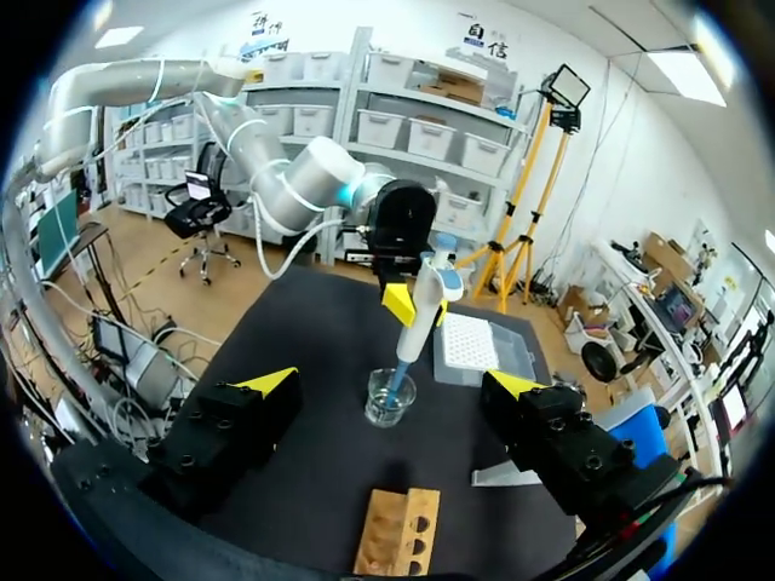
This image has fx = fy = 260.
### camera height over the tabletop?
It's 38.5 centimetres up.

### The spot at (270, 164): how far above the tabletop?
It's 28.8 centimetres up.

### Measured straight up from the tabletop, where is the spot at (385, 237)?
It's 25.3 centimetres up.

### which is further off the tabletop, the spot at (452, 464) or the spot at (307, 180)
The spot at (307, 180) is higher.

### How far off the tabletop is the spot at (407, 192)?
Its height is 31.0 centimetres.

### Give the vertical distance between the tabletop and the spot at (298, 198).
Its height is 24.8 centimetres.

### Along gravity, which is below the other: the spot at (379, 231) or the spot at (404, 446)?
The spot at (404, 446) is lower.

